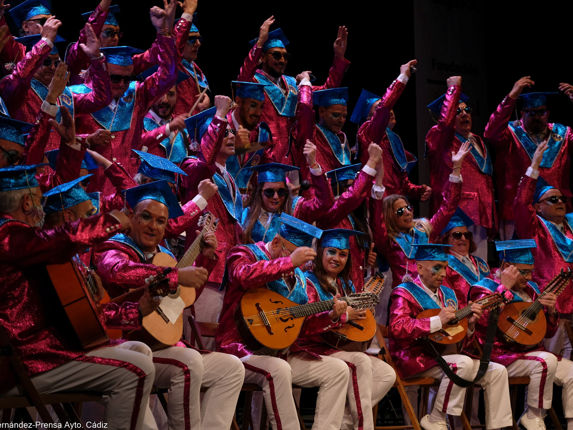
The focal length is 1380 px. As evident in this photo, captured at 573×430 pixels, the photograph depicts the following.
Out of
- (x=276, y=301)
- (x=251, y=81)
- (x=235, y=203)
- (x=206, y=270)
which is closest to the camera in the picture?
(x=206, y=270)

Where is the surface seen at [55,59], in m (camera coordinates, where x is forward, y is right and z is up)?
(10.03, -1.68, 1.13)

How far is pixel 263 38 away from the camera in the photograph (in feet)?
38.4

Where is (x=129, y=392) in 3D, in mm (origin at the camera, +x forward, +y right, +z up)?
(5718, -654, -738)

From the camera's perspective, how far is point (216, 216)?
9.45 meters

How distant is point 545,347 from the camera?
38.3 ft

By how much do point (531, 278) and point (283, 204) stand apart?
307cm

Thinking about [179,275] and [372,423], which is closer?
[179,275]

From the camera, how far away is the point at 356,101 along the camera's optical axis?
16163 mm

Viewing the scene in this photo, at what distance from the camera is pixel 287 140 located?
11829mm

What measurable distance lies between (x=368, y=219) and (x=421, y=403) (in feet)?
6.65

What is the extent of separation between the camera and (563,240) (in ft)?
40.1

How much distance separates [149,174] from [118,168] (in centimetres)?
48

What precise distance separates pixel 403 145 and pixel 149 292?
1017 centimetres

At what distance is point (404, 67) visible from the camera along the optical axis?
40.7ft

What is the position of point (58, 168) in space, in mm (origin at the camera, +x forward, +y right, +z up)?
(8325, -1382, 280)

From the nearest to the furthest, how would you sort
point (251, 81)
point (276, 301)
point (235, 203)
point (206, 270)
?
point (206, 270), point (276, 301), point (235, 203), point (251, 81)

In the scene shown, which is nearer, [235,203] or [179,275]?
[179,275]

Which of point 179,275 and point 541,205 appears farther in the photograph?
point 541,205

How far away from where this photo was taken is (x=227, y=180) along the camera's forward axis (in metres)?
9.83

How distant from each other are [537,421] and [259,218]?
8.01ft

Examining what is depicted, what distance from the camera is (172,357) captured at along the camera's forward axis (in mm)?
6863

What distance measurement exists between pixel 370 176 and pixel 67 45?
3.27 m
